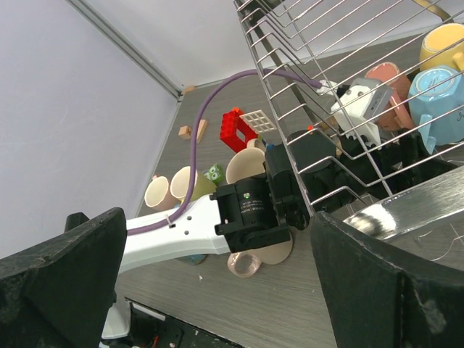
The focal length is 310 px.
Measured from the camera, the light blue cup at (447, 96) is 420 mm away.
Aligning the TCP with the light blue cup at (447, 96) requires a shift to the right.
